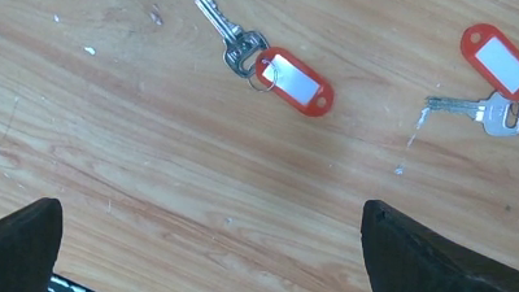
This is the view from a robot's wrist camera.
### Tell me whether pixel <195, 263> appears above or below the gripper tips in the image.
Below.

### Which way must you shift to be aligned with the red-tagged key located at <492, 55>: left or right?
Right.

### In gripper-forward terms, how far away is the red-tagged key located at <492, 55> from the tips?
12.9 cm.

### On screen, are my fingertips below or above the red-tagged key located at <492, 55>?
Below.

